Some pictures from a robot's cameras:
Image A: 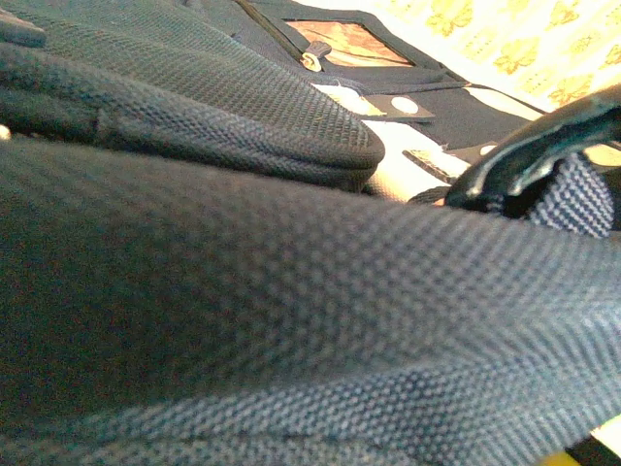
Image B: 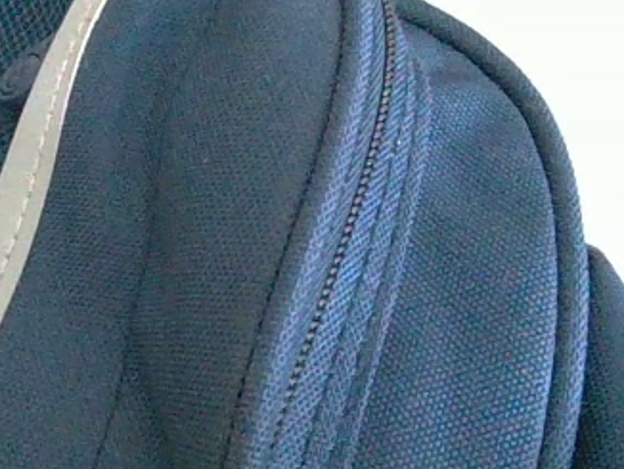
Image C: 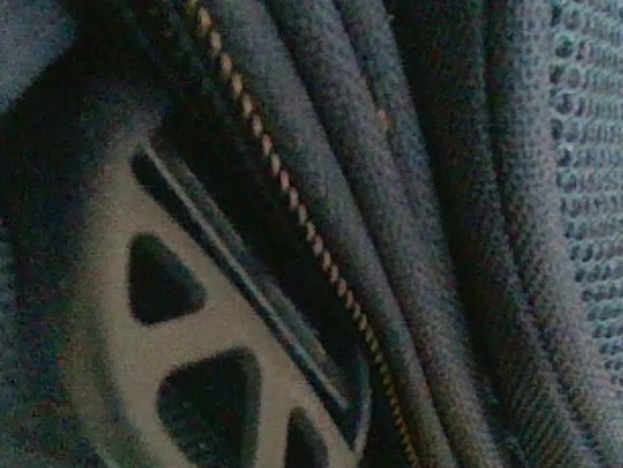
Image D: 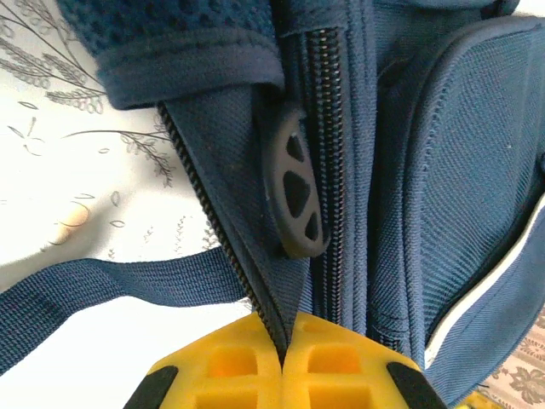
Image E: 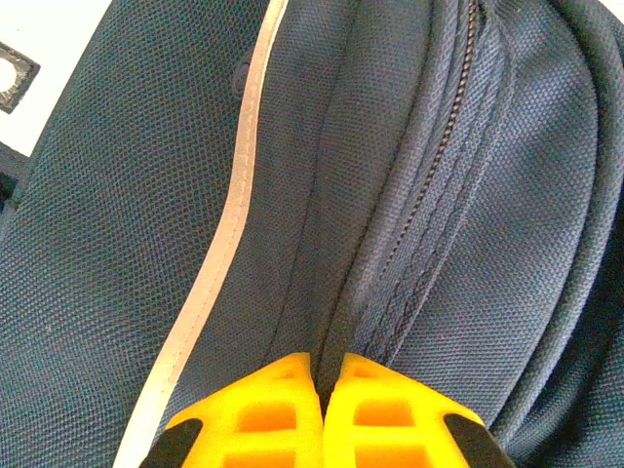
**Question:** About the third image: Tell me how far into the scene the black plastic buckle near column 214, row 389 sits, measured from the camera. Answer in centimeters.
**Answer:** 5.7 cm.

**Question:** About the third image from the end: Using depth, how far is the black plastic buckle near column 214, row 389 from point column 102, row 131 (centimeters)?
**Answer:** 2.0 cm.

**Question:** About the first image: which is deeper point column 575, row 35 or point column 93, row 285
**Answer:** Point column 575, row 35.

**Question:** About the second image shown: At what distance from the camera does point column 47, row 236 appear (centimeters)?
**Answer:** 12.5 cm.

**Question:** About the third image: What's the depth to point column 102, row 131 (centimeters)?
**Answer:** 5.5 cm.

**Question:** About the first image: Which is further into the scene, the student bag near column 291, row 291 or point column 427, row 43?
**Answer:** Point column 427, row 43.

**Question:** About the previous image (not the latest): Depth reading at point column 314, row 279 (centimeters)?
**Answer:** 9.8 cm.

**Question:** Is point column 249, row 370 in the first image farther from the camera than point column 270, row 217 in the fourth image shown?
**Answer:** No.

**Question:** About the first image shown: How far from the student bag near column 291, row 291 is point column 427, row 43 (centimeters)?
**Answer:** 57.7 cm.

